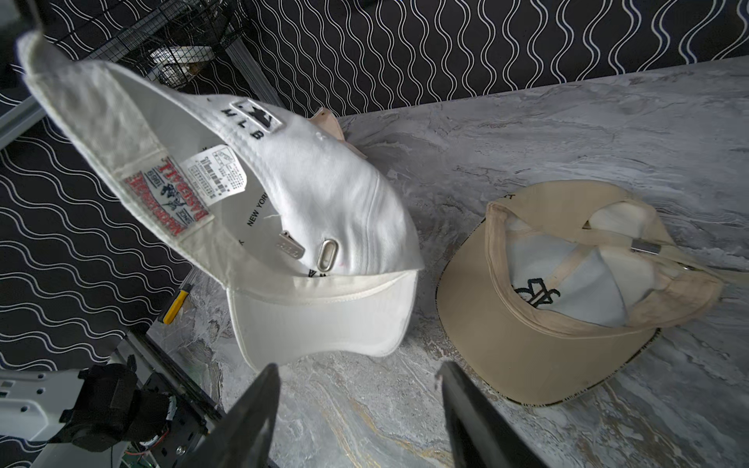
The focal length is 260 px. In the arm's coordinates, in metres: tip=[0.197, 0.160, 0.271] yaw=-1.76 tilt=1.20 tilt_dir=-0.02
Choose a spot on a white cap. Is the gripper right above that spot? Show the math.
White cap: pixel (324, 173)
Spot straight below the gripper: (462, 438)
Gap right in the image ≈ -0.032 m
Gap up in the image ≈ 0.125 m
Image right, in the arm's axes = (cos(yaw), sin(yaw)) = (cos(-1.76), sin(-1.76)) = (-0.188, -0.982)
Image up, in the arm's axes = (-sin(yaw), cos(yaw)) = (0.982, -0.188)
Move = gap right × image right + gap up × image up = -0.032 × (-0.188, -0.982) + 0.125 × (0.982, -0.188) = (0.129, 0.008) m
Target = tip + move = (0.197, 0.160) + (0.129, 0.008) = (0.326, 0.168) m
Length of the move = √(0.129² + 0.008²) = 0.129 m
Lined up (within 0.02 m)? 0.129 ≥ 0.02, so no
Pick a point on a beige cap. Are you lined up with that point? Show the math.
Beige cap: pixel (526, 345)
Spot straight below the gripper: (462, 438)
Gap right in the image ≈ 0.089 m
Gap up in the image ≈ 0.077 m
Image right, in the arm's axes = (cos(yaw), sin(yaw)) = (cos(-1.76), sin(-1.76)) = (-0.188, -0.982)
Image up, in the arm's axes = (-sin(yaw), cos(yaw)) = (0.982, -0.188)
Move = gap right × image right + gap up × image up = 0.089 × (-0.188, -0.982) + 0.077 × (0.982, -0.188) = (0.059, -0.102) m
Target = tip + move = (0.197, 0.160) + (0.059, -0.102) = (0.256, 0.058) m
Length of the move = √(0.059² + (-0.102)²) = 0.118 m
Lined up (within 0.02 m)? 0.118 ≥ 0.02, so no
